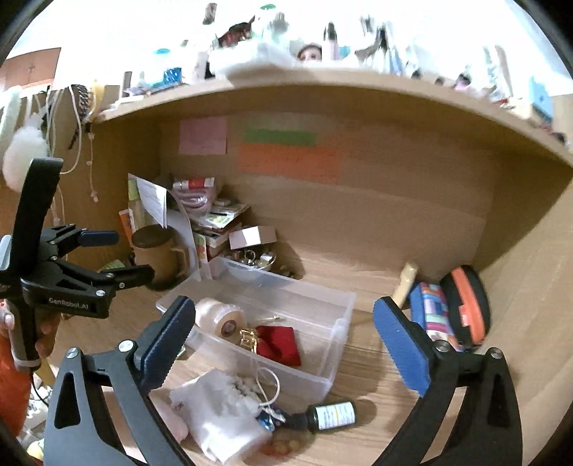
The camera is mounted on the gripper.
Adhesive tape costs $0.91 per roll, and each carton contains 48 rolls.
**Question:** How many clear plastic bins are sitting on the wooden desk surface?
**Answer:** One

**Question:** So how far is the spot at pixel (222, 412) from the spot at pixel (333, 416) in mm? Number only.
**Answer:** 120

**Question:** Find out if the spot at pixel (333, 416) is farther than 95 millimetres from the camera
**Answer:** Yes.

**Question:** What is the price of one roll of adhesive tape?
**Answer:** $0.91

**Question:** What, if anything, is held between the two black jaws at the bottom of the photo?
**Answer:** Nothing, they're open

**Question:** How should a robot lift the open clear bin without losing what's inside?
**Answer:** Keep it level, gripping the rim

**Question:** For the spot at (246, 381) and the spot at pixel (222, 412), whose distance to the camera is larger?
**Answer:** spot at (246, 381)

